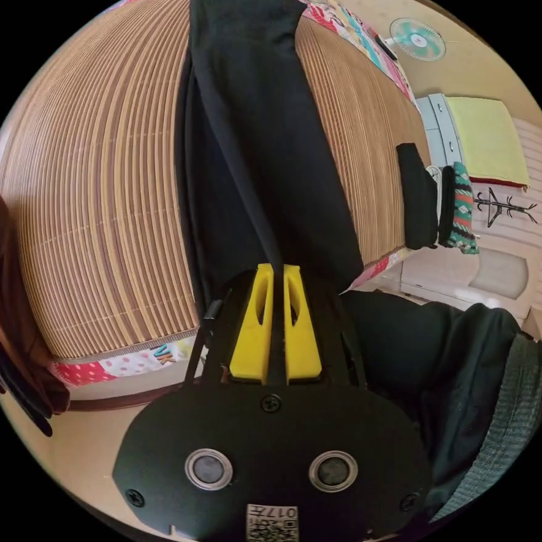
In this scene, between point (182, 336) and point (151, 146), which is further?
point (182, 336)

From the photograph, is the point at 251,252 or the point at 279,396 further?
the point at 251,252

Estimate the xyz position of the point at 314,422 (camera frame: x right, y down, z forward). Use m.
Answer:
(0.013, 0.047, 0.040)

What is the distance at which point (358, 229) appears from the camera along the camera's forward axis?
12.62 inches

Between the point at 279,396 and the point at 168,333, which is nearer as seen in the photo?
the point at 279,396

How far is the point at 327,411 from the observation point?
43 millimetres

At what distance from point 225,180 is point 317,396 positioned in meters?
0.199

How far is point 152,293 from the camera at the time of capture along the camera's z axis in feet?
0.545

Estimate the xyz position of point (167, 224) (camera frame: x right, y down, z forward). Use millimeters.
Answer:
(-109, -48, 159)

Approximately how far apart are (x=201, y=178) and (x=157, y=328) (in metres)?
0.178

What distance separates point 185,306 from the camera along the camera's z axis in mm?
184

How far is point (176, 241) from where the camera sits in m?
0.167

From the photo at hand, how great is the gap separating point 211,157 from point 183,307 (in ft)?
0.560

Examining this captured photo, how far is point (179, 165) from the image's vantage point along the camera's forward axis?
0.145 metres

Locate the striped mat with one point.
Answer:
(99, 171)

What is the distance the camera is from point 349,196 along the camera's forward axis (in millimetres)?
287

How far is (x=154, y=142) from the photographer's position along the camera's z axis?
0.128 metres

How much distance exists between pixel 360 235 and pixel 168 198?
1.132 feet
